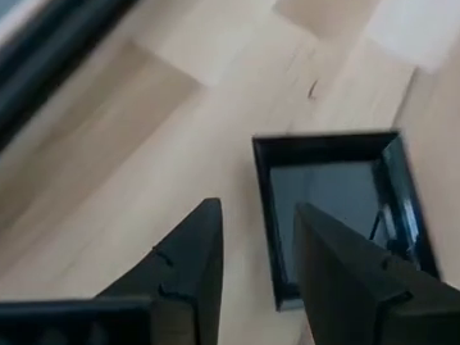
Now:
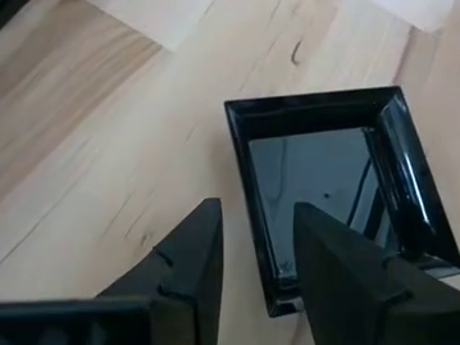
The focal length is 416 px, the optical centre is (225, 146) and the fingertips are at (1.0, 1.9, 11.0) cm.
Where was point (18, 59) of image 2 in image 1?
[87, 98]
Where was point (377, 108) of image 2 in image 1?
[380, 147]
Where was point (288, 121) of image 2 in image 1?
[305, 152]
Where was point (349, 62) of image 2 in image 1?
[357, 98]
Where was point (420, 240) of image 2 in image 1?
[410, 256]
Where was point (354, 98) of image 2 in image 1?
[360, 138]
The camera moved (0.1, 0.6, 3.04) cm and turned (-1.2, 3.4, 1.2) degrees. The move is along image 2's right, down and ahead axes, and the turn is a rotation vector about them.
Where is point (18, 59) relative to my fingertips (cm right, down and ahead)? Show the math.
In image 1: (87, 98)
Lens distortion: small
Corrected for the turn = (87, 98) rotated by (1.2, -3.4, -1.2) degrees = (58, 91)
Parallax in x = 58 - 18 = 40 px
Pixels from centre = 58 - 225 = -167 px
Depth = (focal length · move right - pixels from centre · move ahead) / parallax = (416 · 0.1 - (-167) · 3.04) / 40 = (41.6 - (-507.68)) / 40 = 549.28 / 40 = 13.7 cm
Right of the camera = (x - centre x) · depth / focal length = (18 - 225) · 13.7 / 416 = -6.8 cm
Down from the camera = (y - centre y) · depth / focal length = (59 - 146) · 13.7 / 416 = -2.9 cm
Offset = (right, down, depth) - fingertips = (-6.8, -2.9, 13.7) - (1.0, 1.9, 11.0) = (-7.8, -4.8, 2.7) cm
Would closing now pinch that exact spot? no
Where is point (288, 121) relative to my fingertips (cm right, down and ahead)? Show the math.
In image 1: (305, 152)
Lens distortion: small
Corrected for the turn = (305, 152) rotated by (1.2, -3.4, -1.2) degrees = (280, 142)
Parallax in y = 142 - 121 = 21 px
Pixels from centre = 142 - 146 = -4 px
Depth = (focal length · move down - pixels from centre · move ahead) / parallax = (416 · 0.6 - (-4) · 3.04) / 21 = (249.6 - (-12.16)) / 21 = 261.76 / 21 = 12.5 cm
Right of the camera = (x - centre x) · depth / focal length = (288 - 225) · 12.5 / 416 = 1.9 cm
Down from the camera = (y - centre y) · depth / focal length = (121 - 146) · 12.5 / 416 = -0.8 cm
Offset = (right, down, depth) - fingertips = (1.9, -0.8, 12.5) - (1.0, 1.9, 11.0) = (0.9, -2.7, 1.5) cm
Would closing now pinch that exact spot? no
